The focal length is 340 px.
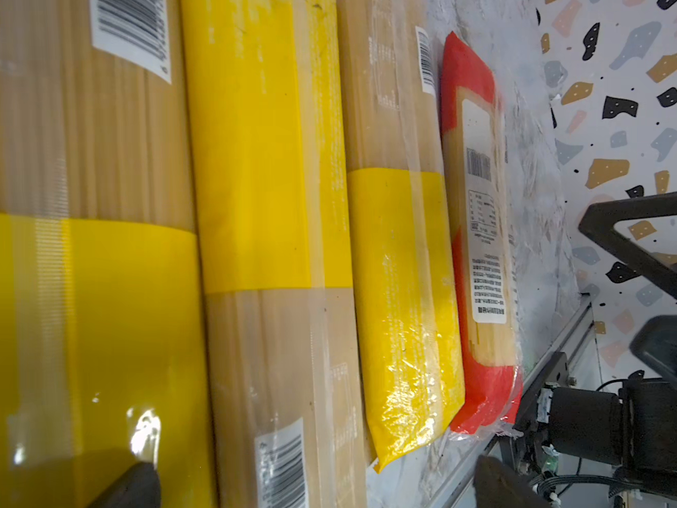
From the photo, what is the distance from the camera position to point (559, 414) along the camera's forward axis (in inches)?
13.98

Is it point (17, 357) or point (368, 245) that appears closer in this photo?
point (17, 357)

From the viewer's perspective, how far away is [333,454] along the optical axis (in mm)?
140

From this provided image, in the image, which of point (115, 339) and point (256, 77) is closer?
point (115, 339)

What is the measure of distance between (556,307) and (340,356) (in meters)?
0.427

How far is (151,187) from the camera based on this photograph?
0.347 ft

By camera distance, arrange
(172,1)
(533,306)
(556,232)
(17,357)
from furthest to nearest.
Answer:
(556,232), (533,306), (172,1), (17,357)

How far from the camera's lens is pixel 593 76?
570 millimetres

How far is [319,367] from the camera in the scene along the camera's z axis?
13.9 centimetres

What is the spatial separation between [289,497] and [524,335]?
34.3 cm

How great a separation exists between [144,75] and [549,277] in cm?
49.0

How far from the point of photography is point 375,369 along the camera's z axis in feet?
0.618

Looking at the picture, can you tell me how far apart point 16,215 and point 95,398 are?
4.7 cm

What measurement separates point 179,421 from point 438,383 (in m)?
0.152

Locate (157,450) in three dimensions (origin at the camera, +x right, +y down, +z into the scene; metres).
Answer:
(-0.054, 0.054, 0.095)

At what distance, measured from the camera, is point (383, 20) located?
21.0cm

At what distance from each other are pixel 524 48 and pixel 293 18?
44.5 cm

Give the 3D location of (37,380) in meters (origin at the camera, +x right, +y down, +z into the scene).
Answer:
(-0.073, 0.028, 0.077)

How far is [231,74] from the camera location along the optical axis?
0.129 metres

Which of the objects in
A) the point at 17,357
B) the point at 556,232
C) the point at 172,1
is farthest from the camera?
the point at 556,232

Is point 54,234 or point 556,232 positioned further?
point 556,232

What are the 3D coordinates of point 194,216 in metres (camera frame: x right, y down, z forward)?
(-0.051, -0.012, 0.120)

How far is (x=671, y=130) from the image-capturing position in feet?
1.718
